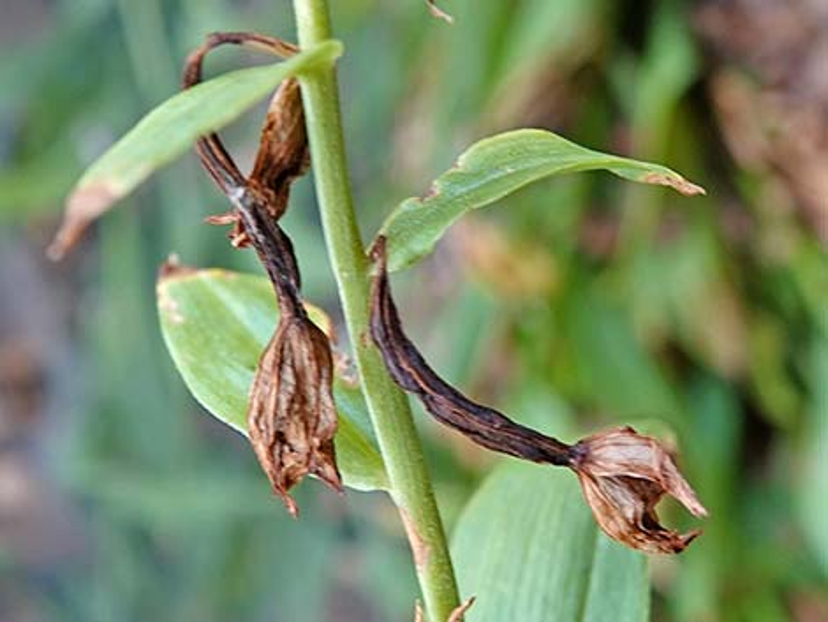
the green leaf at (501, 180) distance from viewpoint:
0.20 metres.
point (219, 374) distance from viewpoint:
0.23 metres.
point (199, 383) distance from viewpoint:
0.22 metres.
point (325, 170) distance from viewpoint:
0.19 metres.
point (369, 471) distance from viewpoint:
0.21 metres.
